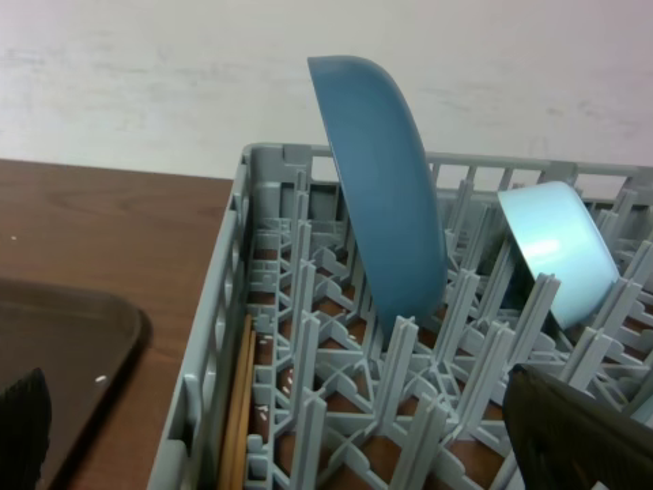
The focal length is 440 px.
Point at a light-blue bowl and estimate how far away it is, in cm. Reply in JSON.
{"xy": [551, 225], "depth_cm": 31.1}
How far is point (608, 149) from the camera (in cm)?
52.7
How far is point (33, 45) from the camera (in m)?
0.560
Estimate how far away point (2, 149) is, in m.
0.639
